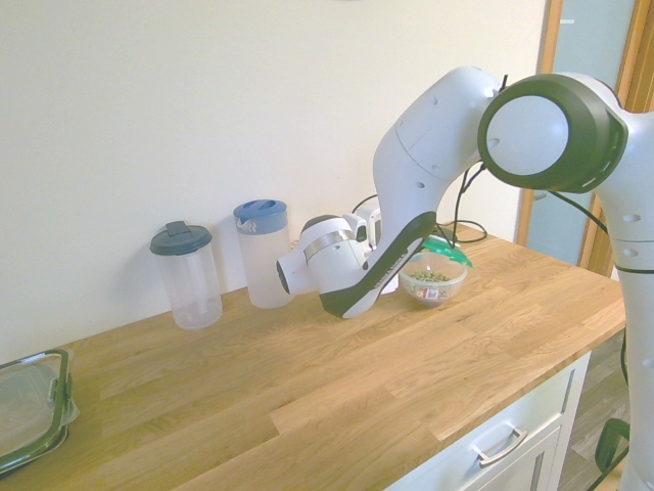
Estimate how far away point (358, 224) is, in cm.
77.0
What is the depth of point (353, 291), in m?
0.63
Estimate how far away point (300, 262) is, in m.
0.71
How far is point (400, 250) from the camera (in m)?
0.55
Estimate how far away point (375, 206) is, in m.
0.81
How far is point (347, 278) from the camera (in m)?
0.64
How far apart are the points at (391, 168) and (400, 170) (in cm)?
1.2
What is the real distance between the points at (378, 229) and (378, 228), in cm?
0.2
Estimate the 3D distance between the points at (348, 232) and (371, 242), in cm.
12.3
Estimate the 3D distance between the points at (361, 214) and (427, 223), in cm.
27.7
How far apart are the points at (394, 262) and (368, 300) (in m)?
0.10
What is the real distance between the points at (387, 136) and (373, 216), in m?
0.28
